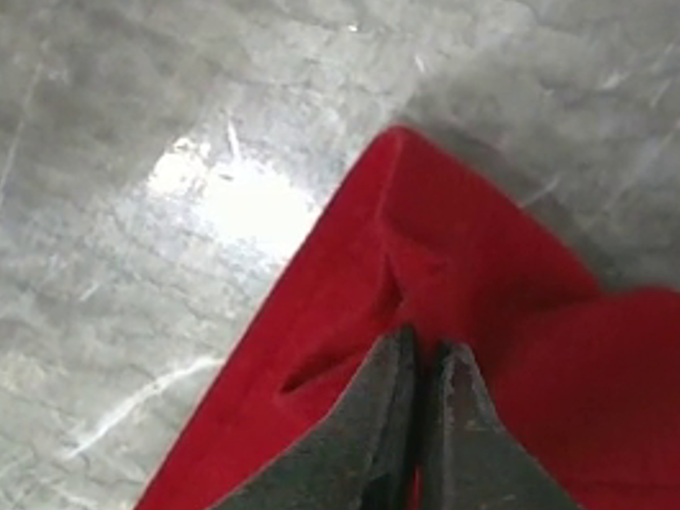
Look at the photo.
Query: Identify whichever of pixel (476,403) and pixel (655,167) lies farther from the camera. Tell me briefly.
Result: That's pixel (655,167).
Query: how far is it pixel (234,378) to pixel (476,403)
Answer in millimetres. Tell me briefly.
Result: 122 mm or so.
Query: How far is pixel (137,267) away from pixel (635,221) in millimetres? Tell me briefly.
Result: My estimate is 109 mm.
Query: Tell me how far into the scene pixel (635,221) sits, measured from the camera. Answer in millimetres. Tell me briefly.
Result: It's about 206 mm away.
